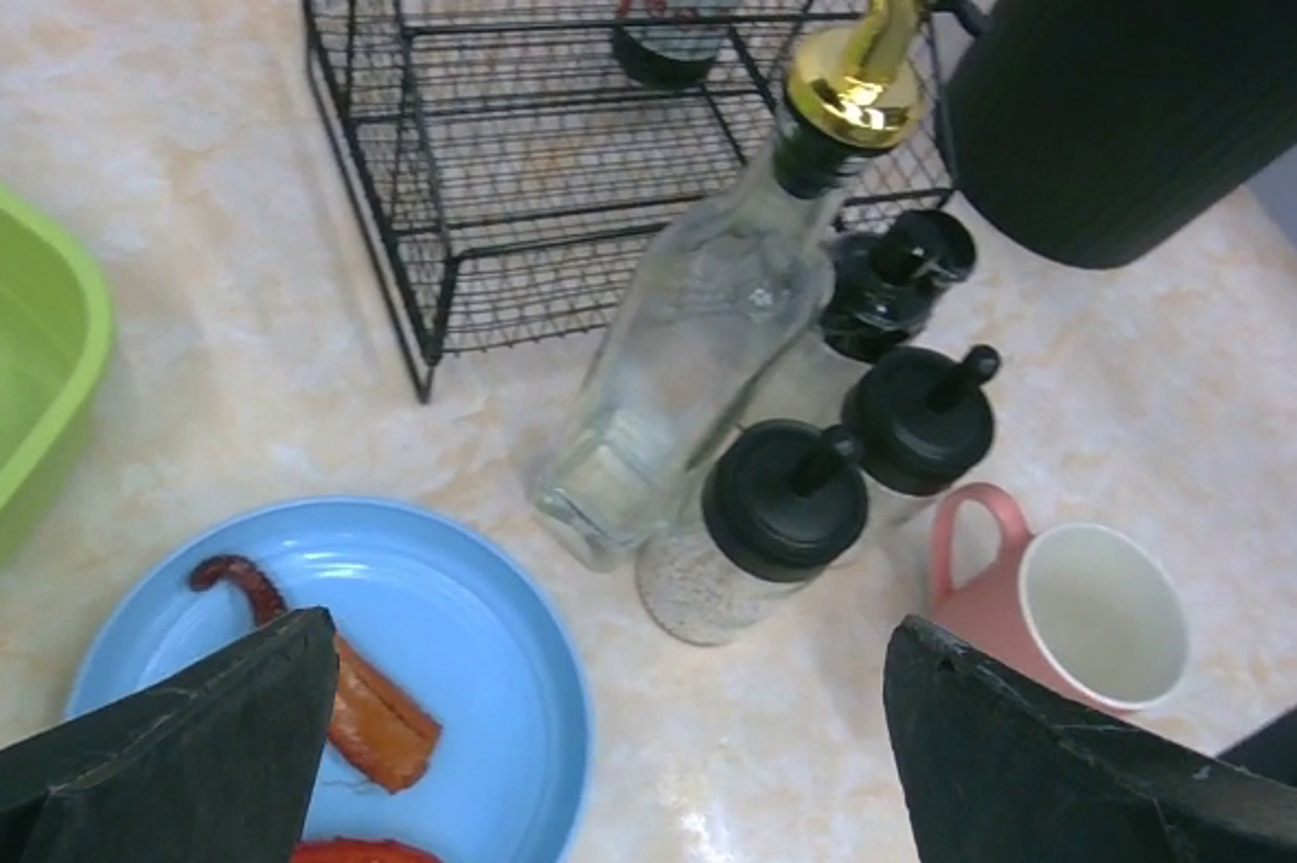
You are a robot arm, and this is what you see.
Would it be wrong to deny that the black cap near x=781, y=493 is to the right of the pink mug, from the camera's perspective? No
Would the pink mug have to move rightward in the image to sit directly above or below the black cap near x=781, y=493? No
